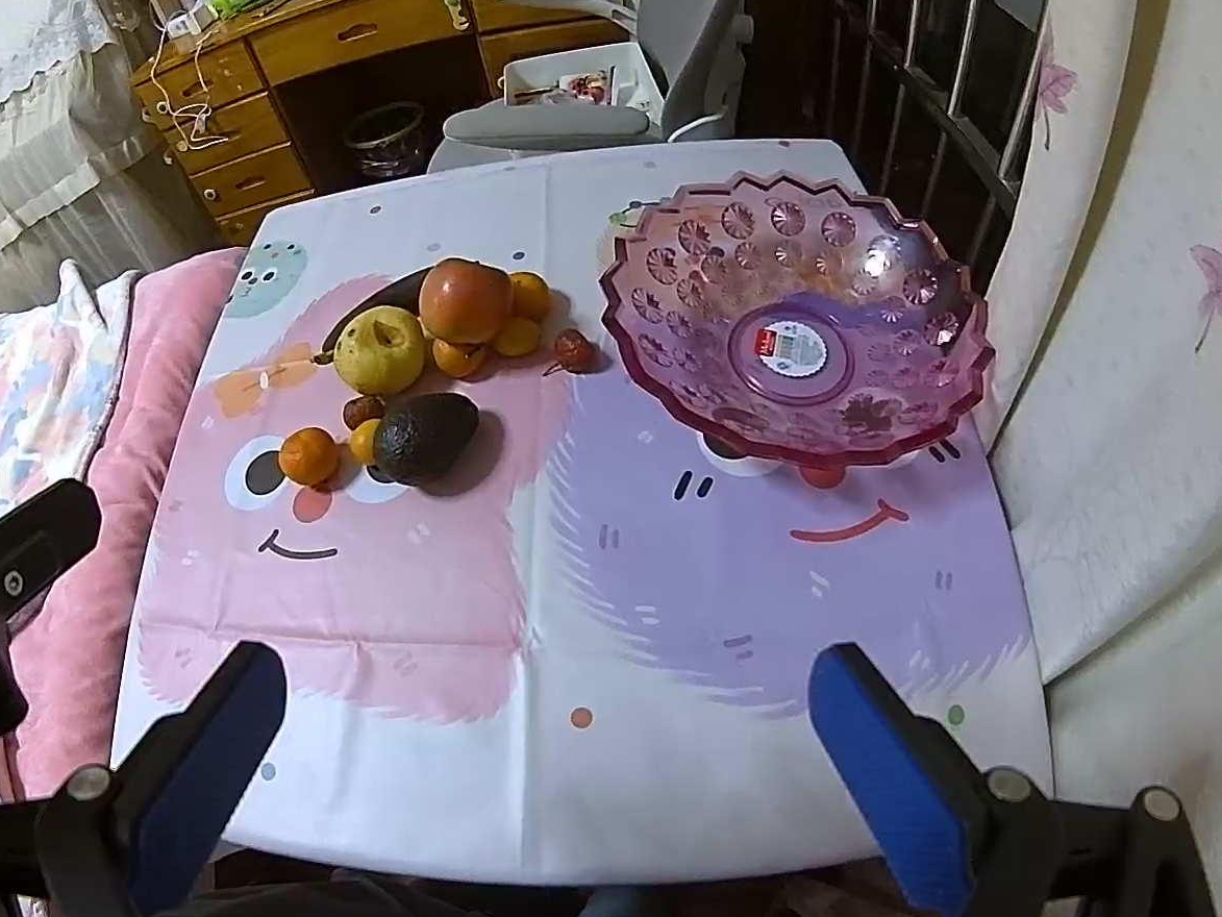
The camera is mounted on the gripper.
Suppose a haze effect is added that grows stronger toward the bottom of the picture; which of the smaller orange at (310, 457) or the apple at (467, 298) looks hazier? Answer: The smaller orange.
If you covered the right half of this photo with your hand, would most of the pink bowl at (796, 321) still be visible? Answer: No.
